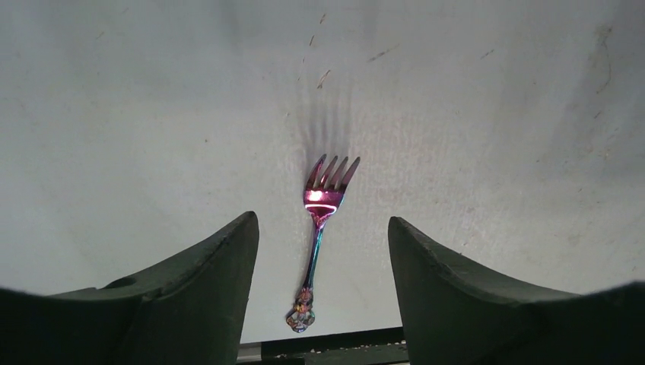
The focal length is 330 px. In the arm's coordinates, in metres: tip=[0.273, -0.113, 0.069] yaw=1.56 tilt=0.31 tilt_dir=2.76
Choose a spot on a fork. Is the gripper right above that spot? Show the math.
Fork: at (323, 195)
Going straight down, the gripper lands at: (310, 157)
Gap right in the picture ≈ 0.007 m
Gap up in the picture ≈ -0.028 m
Picture right, in the arm's axes = (cos(yaw), sin(yaw)) = (cos(1.56), sin(1.56)) = (0.011, 1.000)
Picture up, in the arm's axes = (-sin(yaw), cos(yaw)) = (-1.000, 0.011)
Move = gap right × picture right + gap up × picture up = 0.007 × (0.011, 1.000) + (-0.028) × (-1.000, 0.011) = (0.028, 0.007) m
New position = tip + move = (0.273, -0.113) + (0.028, 0.007) = (0.301, -0.106) m
Distance to move = √(0.028² + 0.007²) = 0.029 m
Lined up (within 0.02 m)? 0.029 ≥ 0.02, so no
